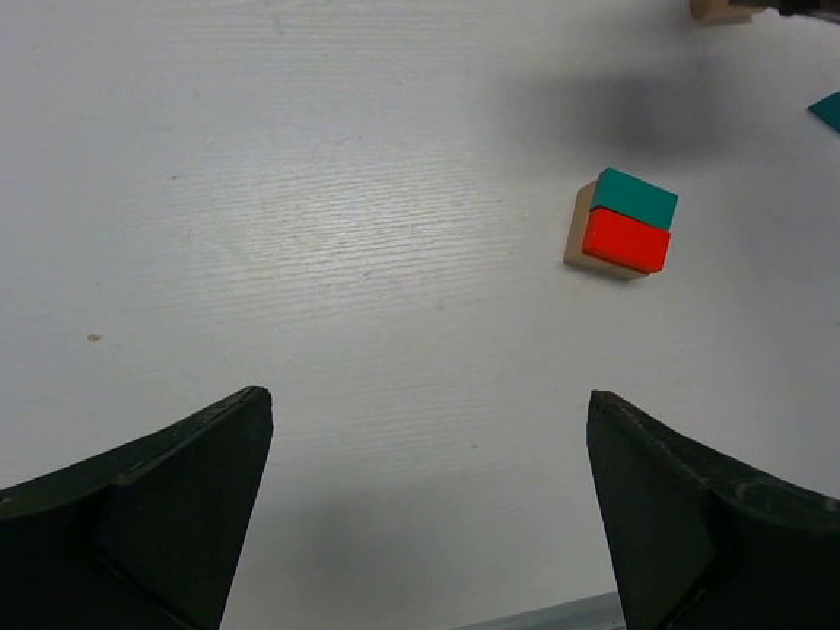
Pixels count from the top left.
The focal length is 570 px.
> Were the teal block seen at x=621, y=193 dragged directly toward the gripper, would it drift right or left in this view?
Left.
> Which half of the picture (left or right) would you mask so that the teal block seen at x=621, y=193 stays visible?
Left.
